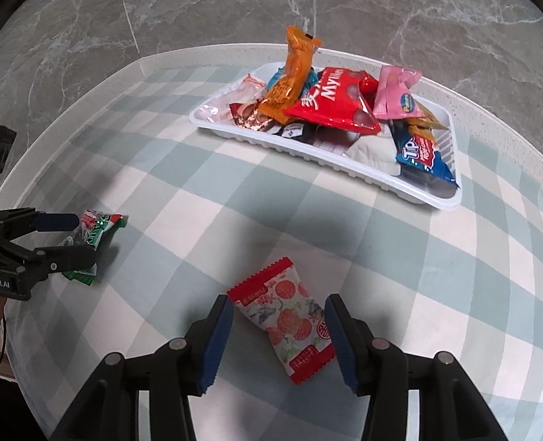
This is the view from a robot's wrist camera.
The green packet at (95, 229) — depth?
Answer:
That's 16.1 cm.
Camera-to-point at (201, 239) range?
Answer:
The camera is 16.6 cm from the point at (201, 239).
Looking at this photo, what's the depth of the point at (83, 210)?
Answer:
It's about 19.9 cm away.
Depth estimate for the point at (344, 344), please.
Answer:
Estimated at 7.7 cm.
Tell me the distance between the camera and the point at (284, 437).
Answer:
About 8.7 cm from the camera.
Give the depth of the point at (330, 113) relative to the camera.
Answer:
The depth is 16.1 cm.
